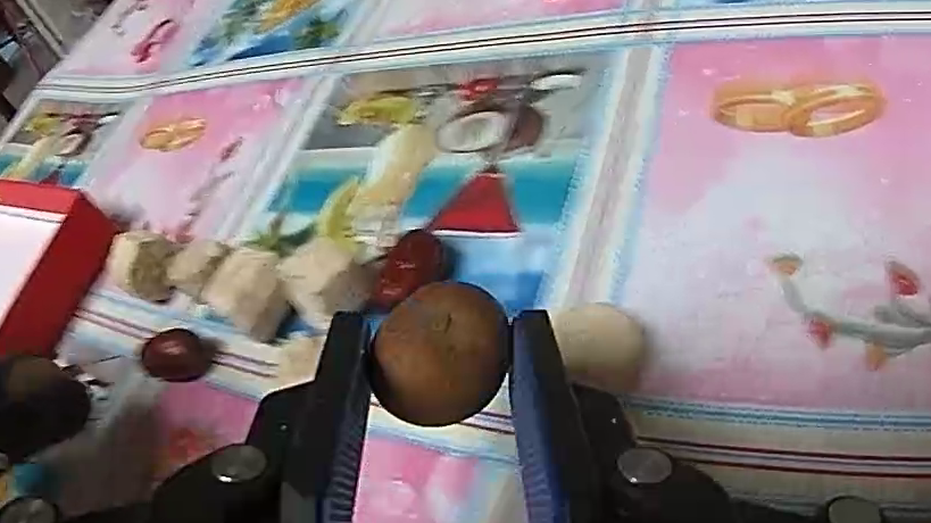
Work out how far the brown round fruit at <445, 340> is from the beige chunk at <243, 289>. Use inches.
The real-world distance between the brown round fruit at <445, 340> and the beige chunk at <243, 289> is approximately 4.5 inches.
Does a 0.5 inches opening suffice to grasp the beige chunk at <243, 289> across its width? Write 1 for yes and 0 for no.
0
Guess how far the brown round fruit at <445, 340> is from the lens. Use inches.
Seen from the camera, the brown round fruit at <445, 340> lies at a depth of 4.3 inches.
